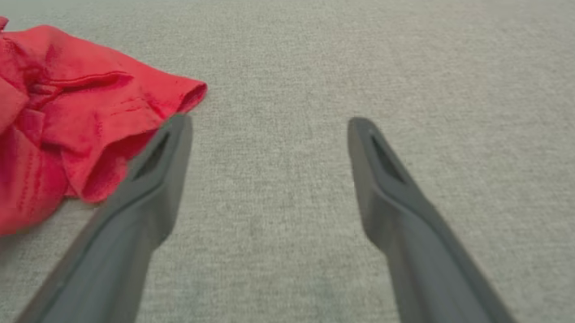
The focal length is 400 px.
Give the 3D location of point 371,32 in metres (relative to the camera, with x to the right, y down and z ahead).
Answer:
(0.061, -0.093, 0.277)

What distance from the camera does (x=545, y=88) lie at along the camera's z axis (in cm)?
22.8

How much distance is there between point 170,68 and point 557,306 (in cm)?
22.5

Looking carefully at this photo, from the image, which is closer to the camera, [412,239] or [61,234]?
[412,239]

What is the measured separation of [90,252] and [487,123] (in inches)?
7.81

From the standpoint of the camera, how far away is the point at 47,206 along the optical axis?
16.4cm

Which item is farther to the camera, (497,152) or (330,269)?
(497,152)

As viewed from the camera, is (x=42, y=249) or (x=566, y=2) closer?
(x=42, y=249)

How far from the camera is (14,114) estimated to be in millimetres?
153

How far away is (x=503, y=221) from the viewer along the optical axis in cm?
16.7

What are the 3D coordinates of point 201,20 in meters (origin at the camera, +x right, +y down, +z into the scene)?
(-0.068, -0.111, 0.301)

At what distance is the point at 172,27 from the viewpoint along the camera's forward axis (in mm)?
293

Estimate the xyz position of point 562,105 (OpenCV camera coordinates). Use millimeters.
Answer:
(151, -30, 217)

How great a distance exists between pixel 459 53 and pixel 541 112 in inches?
2.53

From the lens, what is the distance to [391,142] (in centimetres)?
19.8

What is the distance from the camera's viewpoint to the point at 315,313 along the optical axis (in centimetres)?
14.4

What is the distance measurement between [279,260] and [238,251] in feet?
0.055

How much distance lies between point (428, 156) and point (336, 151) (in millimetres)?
43

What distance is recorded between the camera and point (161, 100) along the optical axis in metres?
0.206

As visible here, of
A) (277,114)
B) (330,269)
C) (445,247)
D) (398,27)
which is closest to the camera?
(445,247)

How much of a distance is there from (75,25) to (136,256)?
296 mm

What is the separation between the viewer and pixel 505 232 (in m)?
0.164

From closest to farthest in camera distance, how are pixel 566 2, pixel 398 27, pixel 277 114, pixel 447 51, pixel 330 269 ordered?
1. pixel 330 269
2. pixel 277 114
3. pixel 447 51
4. pixel 398 27
5. pixel 566 2
